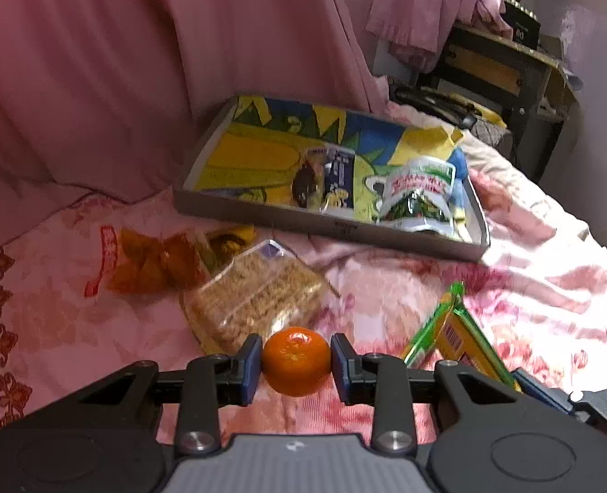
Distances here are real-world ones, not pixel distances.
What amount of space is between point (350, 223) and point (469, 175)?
0.250 meters

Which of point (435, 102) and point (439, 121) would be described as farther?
point (435, 102)

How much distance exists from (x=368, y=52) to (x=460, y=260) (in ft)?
2.057

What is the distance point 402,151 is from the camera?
50.8 centimetres

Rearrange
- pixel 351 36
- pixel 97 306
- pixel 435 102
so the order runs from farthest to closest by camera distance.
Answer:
pixel 435 102, pixel 351 36, pixel 97 306

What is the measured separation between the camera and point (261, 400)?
0.214 m

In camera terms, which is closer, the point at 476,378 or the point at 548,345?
the point at 476,378

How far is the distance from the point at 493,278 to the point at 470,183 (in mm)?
141

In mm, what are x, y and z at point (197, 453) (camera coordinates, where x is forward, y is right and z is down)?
(54, -21, 40)

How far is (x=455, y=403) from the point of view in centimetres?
6.9

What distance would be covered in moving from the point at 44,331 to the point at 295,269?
217 millimetres

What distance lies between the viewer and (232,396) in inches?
3.89

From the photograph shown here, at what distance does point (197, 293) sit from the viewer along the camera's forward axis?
0.237 meters

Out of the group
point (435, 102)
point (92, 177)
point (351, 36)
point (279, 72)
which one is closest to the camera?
point (92, 177)

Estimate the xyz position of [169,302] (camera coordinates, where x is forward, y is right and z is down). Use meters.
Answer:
(0.262, -0.111, 0.046)

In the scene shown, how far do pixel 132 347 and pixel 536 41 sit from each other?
122.7 centimetres

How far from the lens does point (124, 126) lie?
405mm

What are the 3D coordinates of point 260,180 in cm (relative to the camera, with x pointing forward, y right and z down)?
(41.4, -5.4, -8.2)

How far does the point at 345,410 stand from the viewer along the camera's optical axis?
8.69 inches

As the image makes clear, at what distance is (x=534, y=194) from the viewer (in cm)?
44.5

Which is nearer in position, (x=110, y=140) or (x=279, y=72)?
(x=110, y=140)

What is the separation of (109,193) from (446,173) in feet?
1.402

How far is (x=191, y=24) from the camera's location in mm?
343
